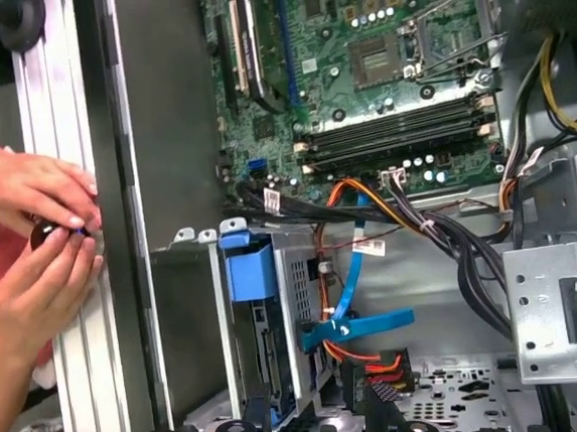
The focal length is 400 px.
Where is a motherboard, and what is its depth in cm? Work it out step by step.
Location: (371, 91)
Endpoints: (217, 101), (494, 101)
Span in pixels = 494 - 217 = 277 px
Physical span ~ 24.9 cm
Depth = focal length * physical span / span in pixels = 400 * 24.9 / 277 = 36.0 cm
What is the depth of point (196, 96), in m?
0.363
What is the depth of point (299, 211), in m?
0.297
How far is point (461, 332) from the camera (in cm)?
33.9
